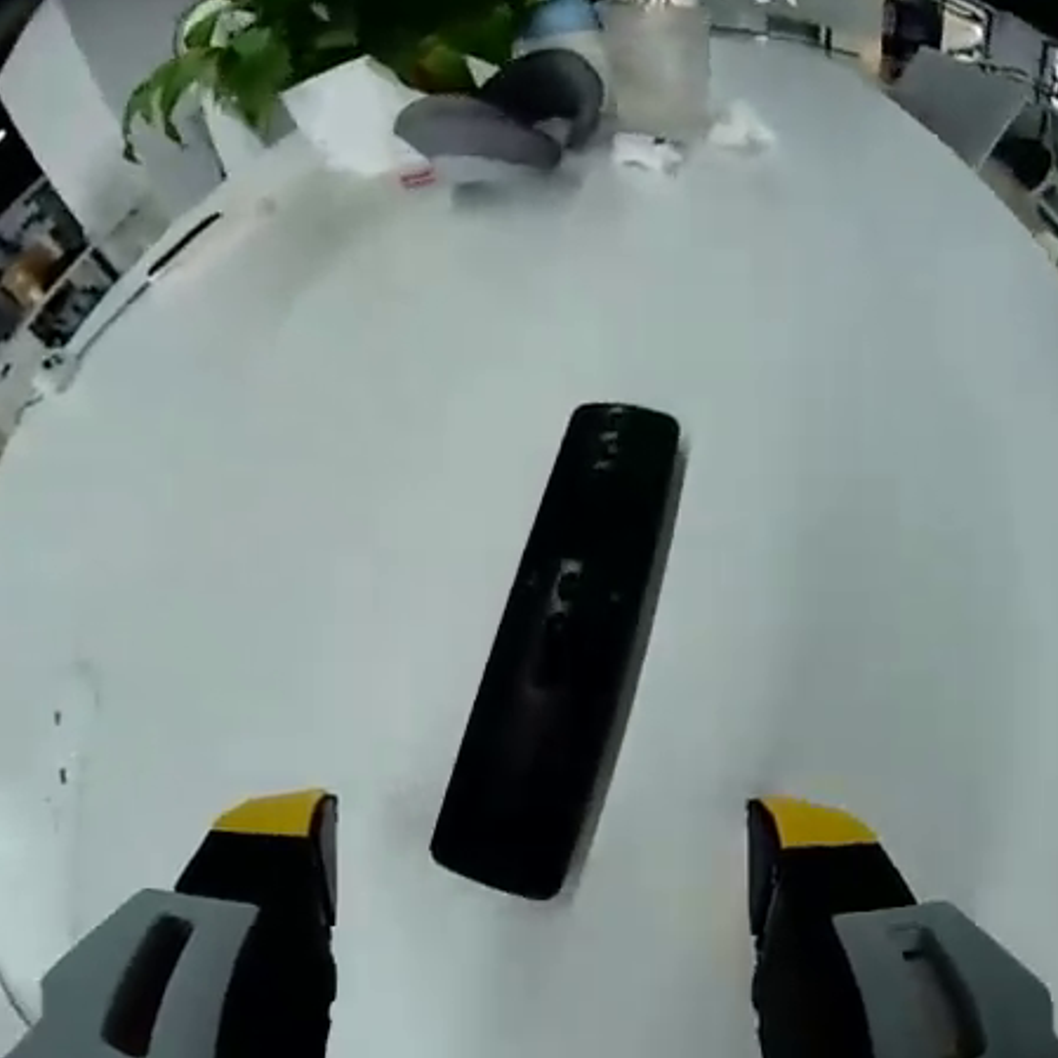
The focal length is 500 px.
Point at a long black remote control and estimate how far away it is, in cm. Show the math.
Pixel: (564, 646)
Edges: (499, 626), (639, 669)
Size in the image = sqrt((639 - 499)^2 + (669 - 626)^2) = 146 px
Real size: about 4.1 cm
Depth = focal length * real size / size in the image = 500 * 4.1 / 146 = 14.0 cm
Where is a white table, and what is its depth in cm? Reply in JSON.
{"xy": [901, 536], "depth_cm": 13.9}
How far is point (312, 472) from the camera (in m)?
0.19
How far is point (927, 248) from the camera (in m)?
0.20
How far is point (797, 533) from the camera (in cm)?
14.6
